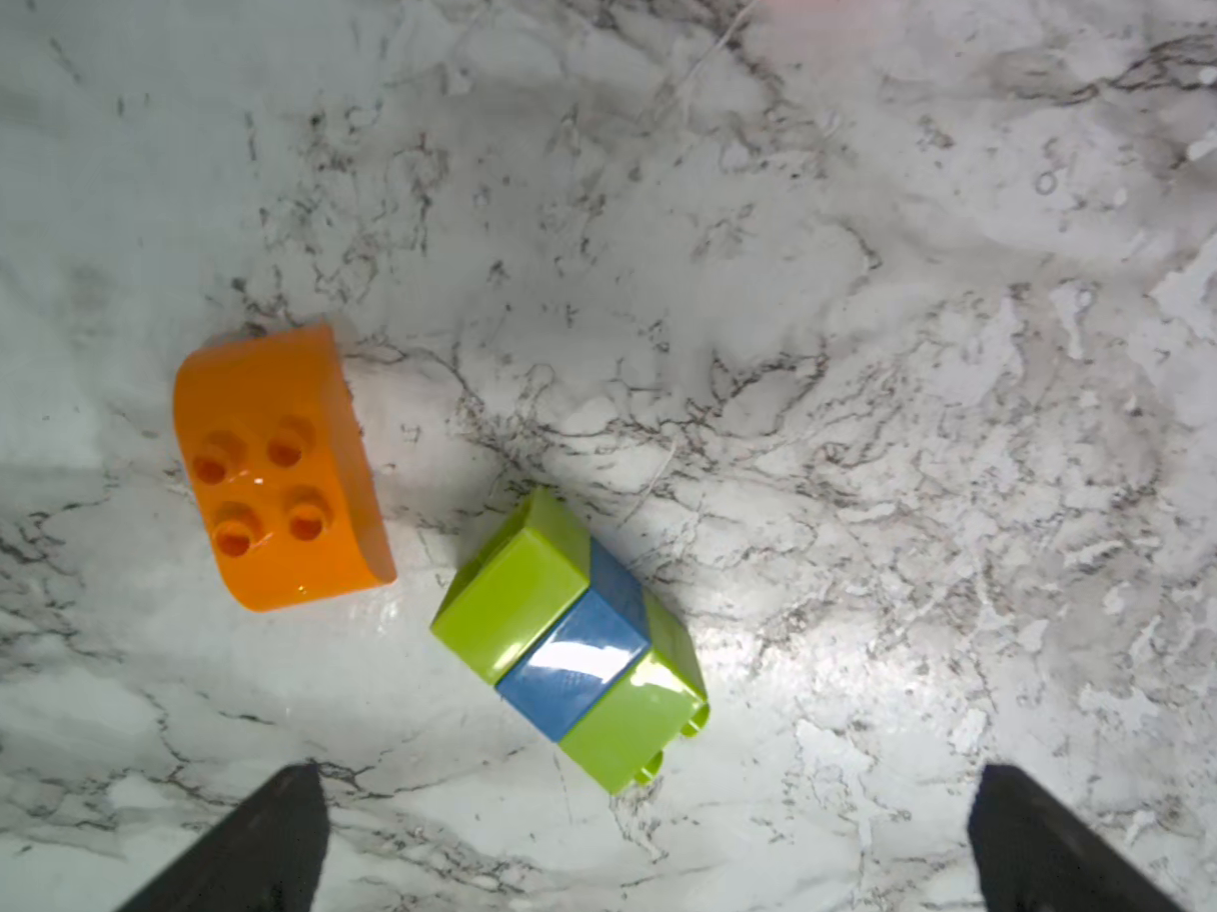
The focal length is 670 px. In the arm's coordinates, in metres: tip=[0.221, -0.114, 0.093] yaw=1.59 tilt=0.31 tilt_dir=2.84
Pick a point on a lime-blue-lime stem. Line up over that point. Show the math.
Lime-blue-lime stem: pixel (567, 641)
Going straight down, the gripper lands at: (612, 626)
Offset right in the image ≈ -0.009 m
Offset up in the image ≈ -0.003 m
Image right, in the arm's axes = (cos(yaw), sin(yaw)) = (cos(1.59), sin(1.59)) = (-0.019, 1.000)
Image up, in the arm's axes = (-sin(yaw), cos(yaw)) = (-1.000, -0.019)
Move = offset right · image right + offset up · image up = -0.009 · (-0.019, 1.000) + (-0.003) · (-1.000, -0.019) = (0.003, -0.009) m
Target = tip + move = (0.221, -0.114) + (0.003, -0.009) = (0.224, -0.123) m
Distance to move = √(0.003² + (-0.009)²) = 0.009 m
Already lined up (within 0.02 m)? 0.009 < 0.02, so yes
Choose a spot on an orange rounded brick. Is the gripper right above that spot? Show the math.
Orange rounded brick: pixel (277, 471)
Going straight down, the gripper lands at: (612, 626)
Offset right in the image ≈ -0.071 m
Offset up in the image ≈ 0.030 m
Image right, in the arm's axes = (cos(yaw), sin(yaw)) = (cos(1.59), sin(1.59)) = (-0.019, 1.000)
Image up, in the arm's axes = (-sin(yaw), cos(yaw)) = (-1.000, -0.019)
Move = offset right · image right + offset up · image up = -0.071 · (-0.019, 1.000) + 0.030 · (-1.000, -0.019) = (-0.029, -0.072) m
Target = tip + move = (0.221, -0.114) + (-0.029, -0.072) = (0.192, -0.186) m
Distance to move = √((-0.029)² + (-0.072)²) = 0.078 m
Lined up (within 0.02 m)? 0.078 ≥ 0.02, so no
